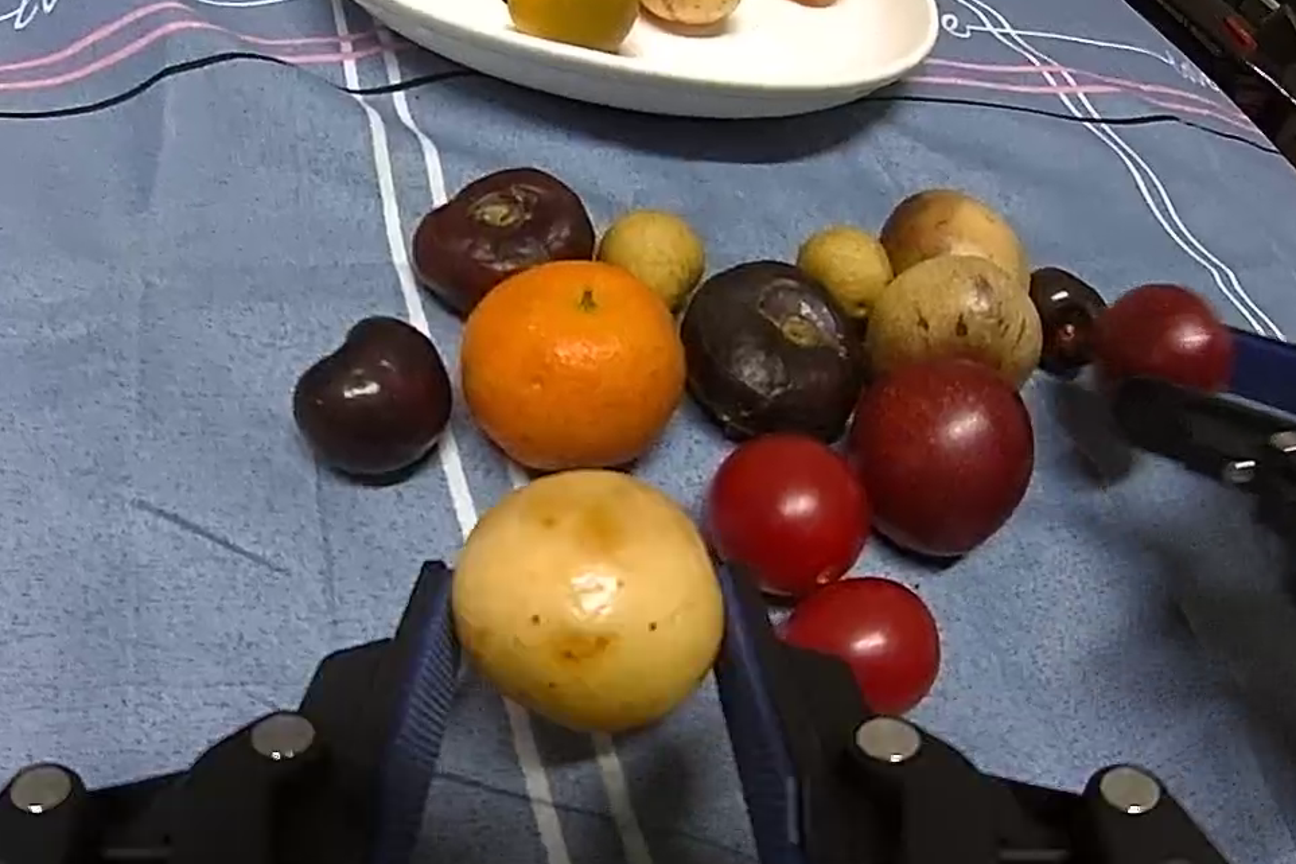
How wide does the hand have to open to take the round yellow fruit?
33 mm
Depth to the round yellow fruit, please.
95 mm
